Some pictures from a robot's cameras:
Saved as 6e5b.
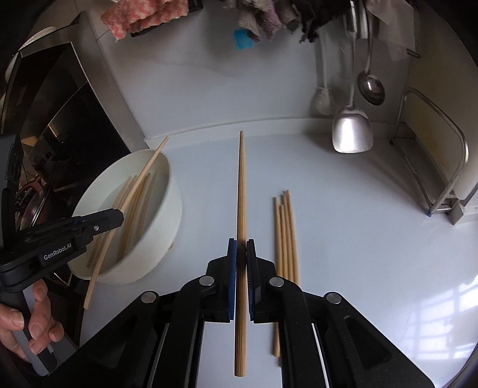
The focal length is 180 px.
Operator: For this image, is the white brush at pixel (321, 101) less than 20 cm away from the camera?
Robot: No
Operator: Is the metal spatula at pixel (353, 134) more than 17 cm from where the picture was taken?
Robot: Yes
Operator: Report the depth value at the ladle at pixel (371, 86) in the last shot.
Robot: 21.8 cm
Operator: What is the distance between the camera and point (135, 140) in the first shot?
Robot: 42.6 cm
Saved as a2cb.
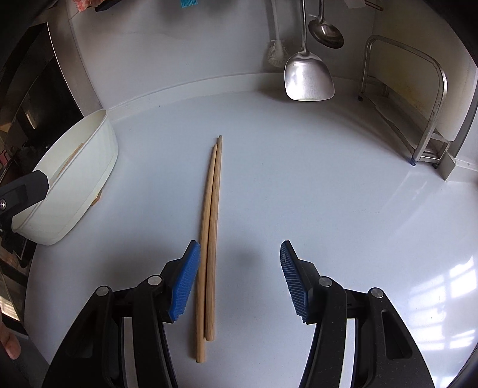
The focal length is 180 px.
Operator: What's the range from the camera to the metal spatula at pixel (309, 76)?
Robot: 24.5 cm
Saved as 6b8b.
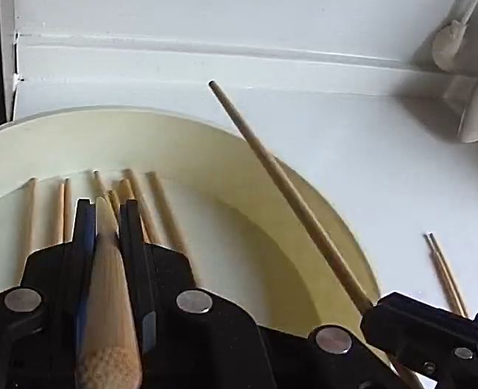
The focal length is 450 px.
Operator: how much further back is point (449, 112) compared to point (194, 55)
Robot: 16.4 cm
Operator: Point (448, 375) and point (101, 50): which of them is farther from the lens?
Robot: Point (101, 50)
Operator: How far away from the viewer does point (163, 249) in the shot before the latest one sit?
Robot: 15.9 cm
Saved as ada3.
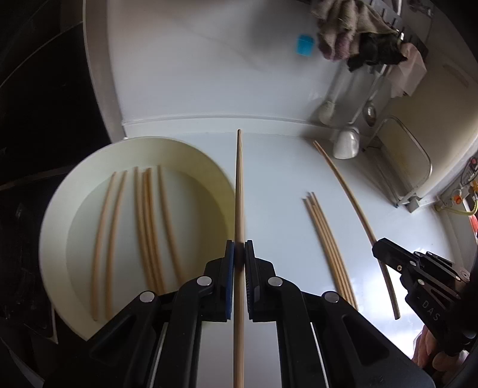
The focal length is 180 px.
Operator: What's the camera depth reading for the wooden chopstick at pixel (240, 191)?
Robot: 15.5 cm
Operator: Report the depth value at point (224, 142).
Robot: 38.5 cm
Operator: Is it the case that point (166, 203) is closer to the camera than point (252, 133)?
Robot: Yes
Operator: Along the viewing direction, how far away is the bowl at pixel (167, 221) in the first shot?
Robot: 25.0 cm
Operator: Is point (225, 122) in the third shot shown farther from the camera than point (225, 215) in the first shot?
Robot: Yes
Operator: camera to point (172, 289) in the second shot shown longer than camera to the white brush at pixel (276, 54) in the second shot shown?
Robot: No
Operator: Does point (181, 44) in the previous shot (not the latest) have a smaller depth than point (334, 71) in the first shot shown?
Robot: No
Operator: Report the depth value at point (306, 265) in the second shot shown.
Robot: 8.9 cm
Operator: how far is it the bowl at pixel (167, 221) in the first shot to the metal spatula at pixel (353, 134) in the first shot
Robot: 36.1 cm
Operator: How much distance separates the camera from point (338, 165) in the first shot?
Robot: 31.5 cm
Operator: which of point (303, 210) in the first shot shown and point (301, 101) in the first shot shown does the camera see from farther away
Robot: Point (301, 101) in the first shot shown
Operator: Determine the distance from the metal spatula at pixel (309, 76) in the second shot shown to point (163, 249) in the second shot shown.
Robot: 33.6 cm
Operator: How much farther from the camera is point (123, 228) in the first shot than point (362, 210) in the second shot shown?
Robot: 13.9 cm
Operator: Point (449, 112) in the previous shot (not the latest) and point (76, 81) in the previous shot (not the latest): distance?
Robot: 47.5 cm
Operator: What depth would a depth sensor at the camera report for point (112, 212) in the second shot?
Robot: 19.5 cm
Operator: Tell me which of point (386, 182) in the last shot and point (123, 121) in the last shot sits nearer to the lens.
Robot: Point (123, 121) in the last shot
